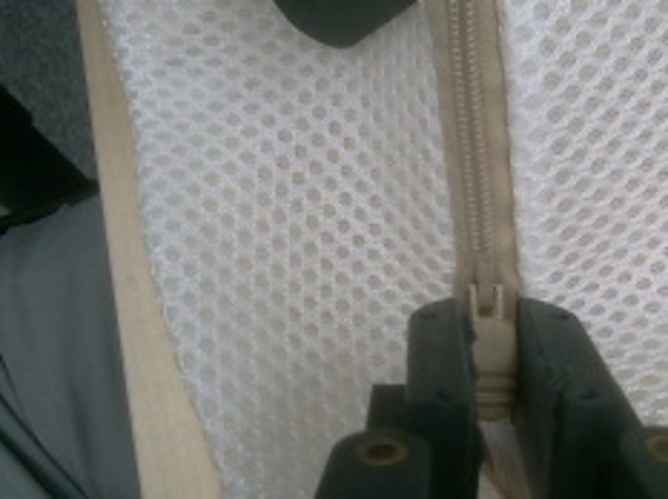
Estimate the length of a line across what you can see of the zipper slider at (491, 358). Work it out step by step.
Real span: about 2.1 cm
Opposite edges: (491, 285), (491, 420)
Span in the image = 420 - 285 = 135 px
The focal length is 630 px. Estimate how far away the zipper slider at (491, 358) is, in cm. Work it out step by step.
Depth = focal length * real span / span in the image = 630 * 2.1 / 135 = 9.8 cm
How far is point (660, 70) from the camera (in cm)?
12.8
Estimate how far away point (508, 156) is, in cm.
10.5
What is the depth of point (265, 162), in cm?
13.3
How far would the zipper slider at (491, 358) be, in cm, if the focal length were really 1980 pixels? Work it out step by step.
Depth = focal length * real span / span in the image = 1980 * 2.1 / 135 = 30.8 cm
